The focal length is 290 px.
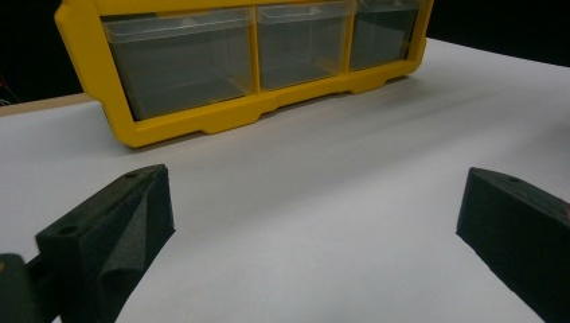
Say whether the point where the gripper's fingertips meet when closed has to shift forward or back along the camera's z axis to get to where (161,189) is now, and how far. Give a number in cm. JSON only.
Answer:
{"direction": "back", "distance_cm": 2.6}

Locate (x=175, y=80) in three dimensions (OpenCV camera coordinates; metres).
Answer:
(-0.095, -0.070, 0.251)

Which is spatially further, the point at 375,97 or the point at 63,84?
the point at 63,84

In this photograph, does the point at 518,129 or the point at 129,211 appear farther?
the point at 518,129

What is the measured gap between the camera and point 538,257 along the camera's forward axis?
6.8 cm

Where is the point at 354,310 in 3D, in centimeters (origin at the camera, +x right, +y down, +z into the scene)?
(3.4, 7.2, 14.1)

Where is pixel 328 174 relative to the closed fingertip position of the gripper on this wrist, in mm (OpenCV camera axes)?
(25, 2, 119)

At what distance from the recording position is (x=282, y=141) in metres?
0.28

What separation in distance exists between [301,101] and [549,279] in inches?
12.06

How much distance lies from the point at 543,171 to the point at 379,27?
22.9cm

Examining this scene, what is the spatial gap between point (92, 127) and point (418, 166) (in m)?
0.32

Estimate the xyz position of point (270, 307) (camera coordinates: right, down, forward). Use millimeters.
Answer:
(-7, 71, 142)

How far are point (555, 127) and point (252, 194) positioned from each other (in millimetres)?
324

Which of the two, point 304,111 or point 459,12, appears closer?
point 304,111

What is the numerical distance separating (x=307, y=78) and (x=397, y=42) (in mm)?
150

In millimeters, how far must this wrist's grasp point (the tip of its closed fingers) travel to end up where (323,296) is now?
70

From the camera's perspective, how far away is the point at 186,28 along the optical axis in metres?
0.23

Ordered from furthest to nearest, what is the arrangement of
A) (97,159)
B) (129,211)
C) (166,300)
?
(97,159)
(166,300)
(129,211)

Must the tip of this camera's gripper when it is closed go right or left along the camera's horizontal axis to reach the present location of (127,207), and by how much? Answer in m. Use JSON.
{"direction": "left", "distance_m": 0.048}

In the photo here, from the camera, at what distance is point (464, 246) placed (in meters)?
0.17

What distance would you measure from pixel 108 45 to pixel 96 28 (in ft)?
0.04

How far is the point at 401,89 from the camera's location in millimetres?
387

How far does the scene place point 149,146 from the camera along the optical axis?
26.8 centimetres

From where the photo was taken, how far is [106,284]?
0.204ft

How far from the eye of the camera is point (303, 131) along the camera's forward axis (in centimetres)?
29.2

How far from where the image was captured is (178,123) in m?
0.26

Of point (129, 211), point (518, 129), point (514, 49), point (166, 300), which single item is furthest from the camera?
point (514, 49)
